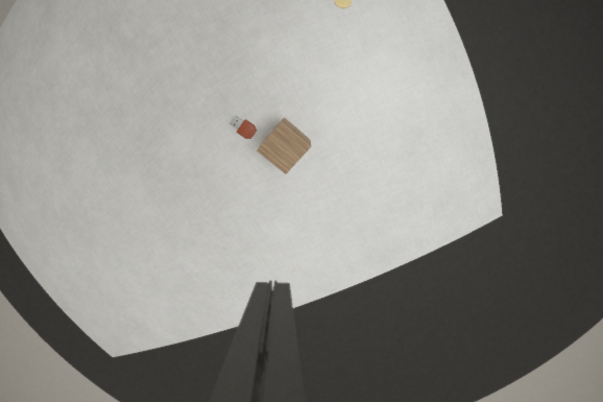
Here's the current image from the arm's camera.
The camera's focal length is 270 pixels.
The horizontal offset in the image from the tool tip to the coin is 54 mm right.
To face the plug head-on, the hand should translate 55 mm left and 32 mm up.
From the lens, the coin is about 219 mm away.
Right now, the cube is 193 mm from the gripper tips.
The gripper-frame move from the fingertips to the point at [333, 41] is 44 mm right, 130 mm up and 229 mm forward.
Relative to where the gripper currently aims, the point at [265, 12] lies 29 mm left and 165 mm up.
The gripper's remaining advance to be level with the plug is 224 mm.
